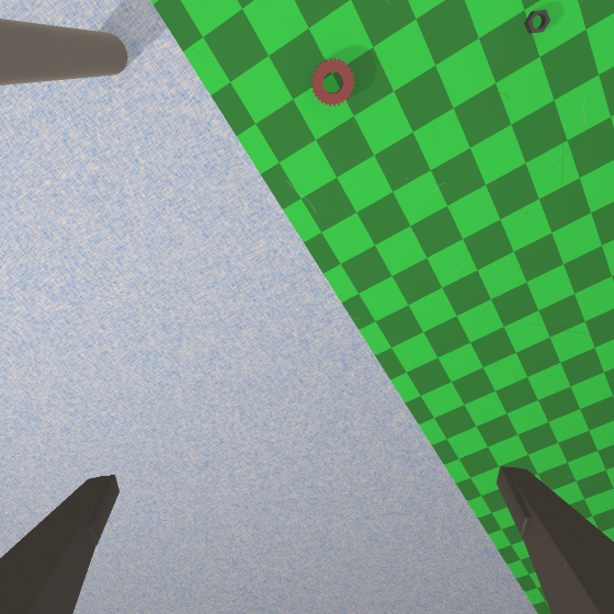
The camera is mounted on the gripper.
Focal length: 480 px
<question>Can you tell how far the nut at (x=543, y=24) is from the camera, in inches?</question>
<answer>12.6</answer>
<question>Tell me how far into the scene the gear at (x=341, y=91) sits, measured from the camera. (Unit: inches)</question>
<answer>13.1</answer>
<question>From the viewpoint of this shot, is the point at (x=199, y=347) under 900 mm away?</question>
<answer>no</answer>
